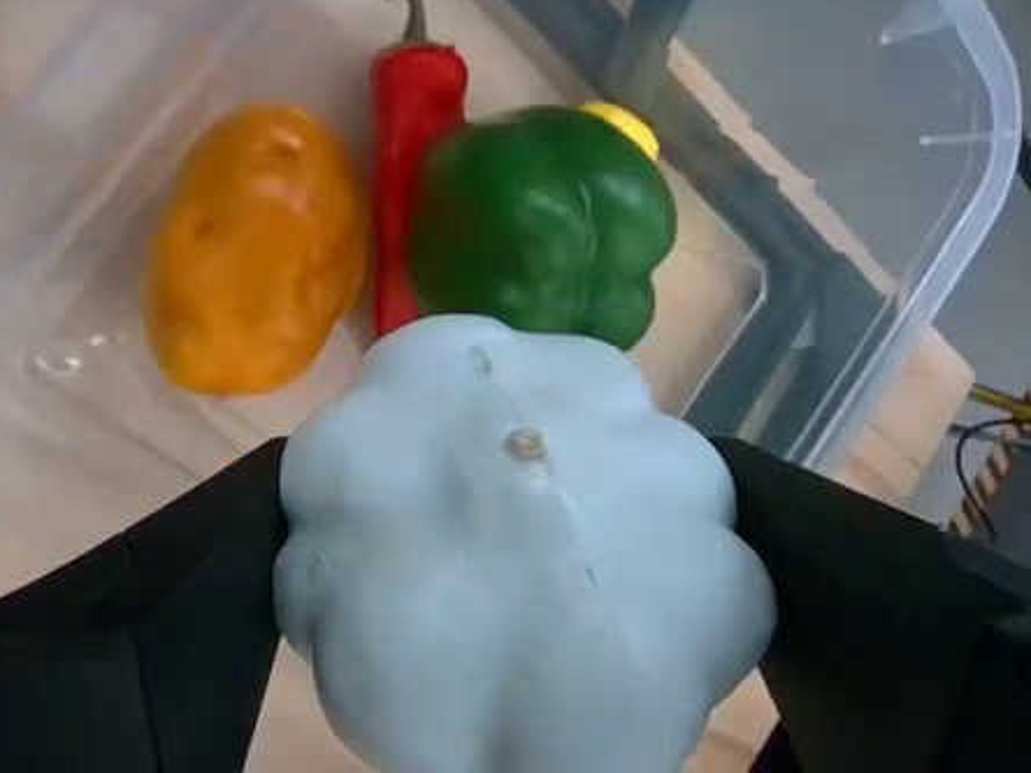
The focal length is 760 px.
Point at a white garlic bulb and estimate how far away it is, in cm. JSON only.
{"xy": [512, 553], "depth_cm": 7.6}
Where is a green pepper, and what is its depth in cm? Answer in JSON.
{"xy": [542, 214], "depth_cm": 19.8}
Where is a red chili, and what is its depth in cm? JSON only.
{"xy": [407, 135], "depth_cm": 25.2}
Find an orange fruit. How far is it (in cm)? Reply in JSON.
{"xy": [258, 251], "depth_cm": 21.7}
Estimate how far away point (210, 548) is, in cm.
7.3
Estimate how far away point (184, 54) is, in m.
0.253
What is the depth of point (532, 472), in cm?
8.0
